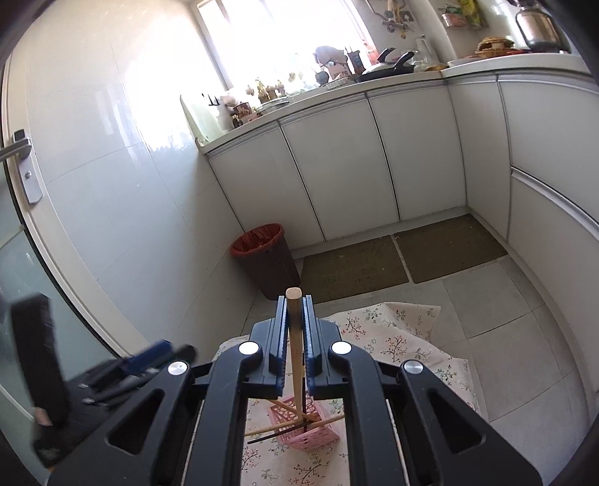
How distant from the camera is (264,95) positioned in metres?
1.314

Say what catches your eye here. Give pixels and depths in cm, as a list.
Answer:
- pale wooden chopstick (296, 351): 13.1 cm

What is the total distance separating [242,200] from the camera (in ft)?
3.722

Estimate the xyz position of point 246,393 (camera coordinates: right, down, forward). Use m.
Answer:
(-0.017, 0.050, 0.067)

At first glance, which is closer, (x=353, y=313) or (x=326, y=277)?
(x=353, y=313)

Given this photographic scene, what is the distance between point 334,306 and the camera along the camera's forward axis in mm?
916

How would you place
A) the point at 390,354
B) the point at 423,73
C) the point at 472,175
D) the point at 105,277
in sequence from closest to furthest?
1. the point at 390,354
2. the point at 105,277
3. the point at 423,73
4. the point at 472,175

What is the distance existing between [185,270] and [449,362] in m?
0.823

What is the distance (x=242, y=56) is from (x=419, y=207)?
5.169 feet

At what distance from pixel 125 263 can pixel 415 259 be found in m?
1.103

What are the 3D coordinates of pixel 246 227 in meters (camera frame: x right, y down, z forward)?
(-0.263, -0.108, 1.223)

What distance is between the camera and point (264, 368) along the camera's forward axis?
75 millimetres

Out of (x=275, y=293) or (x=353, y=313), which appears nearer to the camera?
(x=353, y=313)

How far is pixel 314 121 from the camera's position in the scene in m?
0.881

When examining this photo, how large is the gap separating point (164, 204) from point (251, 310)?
25.41 inches

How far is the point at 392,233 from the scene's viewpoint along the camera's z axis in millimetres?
1147

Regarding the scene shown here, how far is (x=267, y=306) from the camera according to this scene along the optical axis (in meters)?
1.081

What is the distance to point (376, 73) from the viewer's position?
32.21 inches
